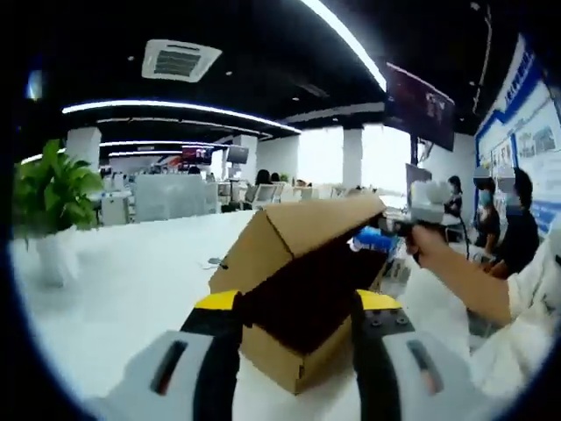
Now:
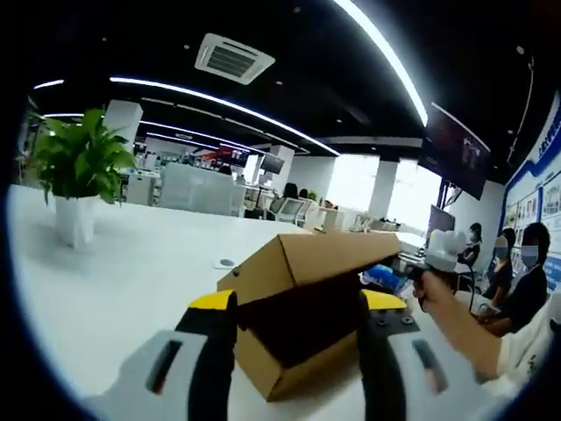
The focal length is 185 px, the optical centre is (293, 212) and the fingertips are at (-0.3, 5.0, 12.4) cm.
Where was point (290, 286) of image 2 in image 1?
[291, 259]
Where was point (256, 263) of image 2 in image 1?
[244, 244]
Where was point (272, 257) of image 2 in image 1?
[260, 233]
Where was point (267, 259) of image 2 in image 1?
[255, 236]
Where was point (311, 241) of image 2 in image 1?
[297, 210]
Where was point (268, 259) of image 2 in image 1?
[256, 235]
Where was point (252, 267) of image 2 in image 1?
[241, 251]
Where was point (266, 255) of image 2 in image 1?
[254, 232]
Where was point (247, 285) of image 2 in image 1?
[241, 273]
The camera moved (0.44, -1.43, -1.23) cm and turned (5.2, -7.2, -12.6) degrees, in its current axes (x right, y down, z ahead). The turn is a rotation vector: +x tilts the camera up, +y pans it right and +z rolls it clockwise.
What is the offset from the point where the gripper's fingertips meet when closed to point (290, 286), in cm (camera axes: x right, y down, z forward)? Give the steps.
In image 1: (291, 259)
Lens distortion: too large to triangulate
Depth by eye ≈ 11.3 cm
Right of the camera ≈ -0.2 cm
Down from the camera ≈ 4.8 cm
Offset = (right, down, depth) - fingertips = (-0.2, 4.8, 11.3) - (-0.3, 5.0, 12.4) = (0.1, -0.2, -1.1) cm
Is that point where the fingertips would close? yes
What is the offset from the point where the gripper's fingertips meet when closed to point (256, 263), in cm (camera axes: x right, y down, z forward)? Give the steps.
In image 1: (244, 244)
Lens distortion: too large to triangulate
Depth by eye ≈ 14.3 cm
Right of the camera ≈ -3.0 cm
Down from the camera ≈ 4.1 cm
Offset = (right, down, depth) - fingertips = (-3.0, 4.1, 14.3) - (-0.3, 5.0, 12.4) = (-2.7, -0.9, 1.9) cm
Is that point where the fingertips would close? no
